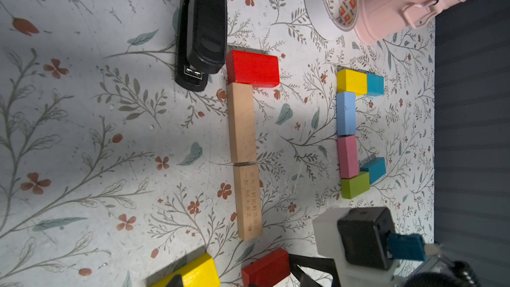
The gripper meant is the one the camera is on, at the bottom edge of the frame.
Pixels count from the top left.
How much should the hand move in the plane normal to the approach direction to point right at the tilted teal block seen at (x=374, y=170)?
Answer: right 9.2 inches, then down 2.6 inches
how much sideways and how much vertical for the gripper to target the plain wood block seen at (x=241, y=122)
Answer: right 0.1 inches, then up 1.5 inches
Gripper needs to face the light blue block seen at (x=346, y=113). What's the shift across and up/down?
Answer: right 6.3 inches, then up 1.0 inches
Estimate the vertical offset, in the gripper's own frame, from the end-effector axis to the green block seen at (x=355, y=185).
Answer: down 2.8 inches
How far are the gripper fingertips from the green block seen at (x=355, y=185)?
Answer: 11.4 inches
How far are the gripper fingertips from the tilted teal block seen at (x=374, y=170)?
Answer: 13.7 inches
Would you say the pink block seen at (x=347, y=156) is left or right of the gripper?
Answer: right
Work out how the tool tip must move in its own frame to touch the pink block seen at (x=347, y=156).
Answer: right 6.4 inches, then down 1.1 inches, then forward 8.6 inches
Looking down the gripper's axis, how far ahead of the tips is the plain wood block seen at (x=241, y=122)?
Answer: 5.5 inches
